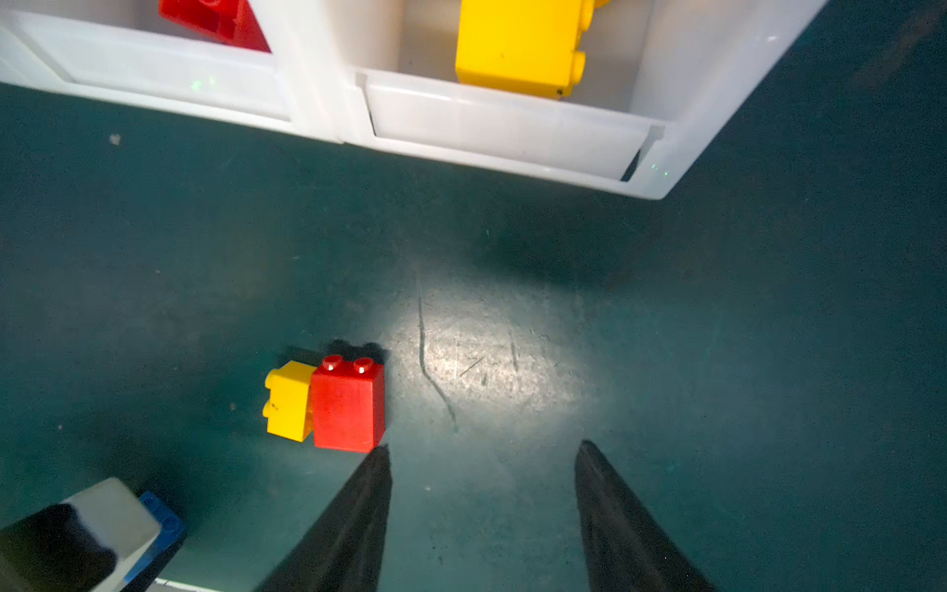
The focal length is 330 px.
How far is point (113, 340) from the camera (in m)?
0.185
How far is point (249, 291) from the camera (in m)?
0.173
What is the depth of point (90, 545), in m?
0.155
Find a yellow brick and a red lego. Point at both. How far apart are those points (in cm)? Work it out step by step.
Yellow brick: at (287, 410), depth ≈ 16.7 cm
Red lego: at (346, 387), depth ≈ 16.3 cm
Difference across the image ≈ 3.4 cm
Depth difference = 16.7 − 16.3 = 0.4 cm
Distance = √(difference across the image² + depth difference²) = √(3.4² + 0.4²) = 3.4 cm
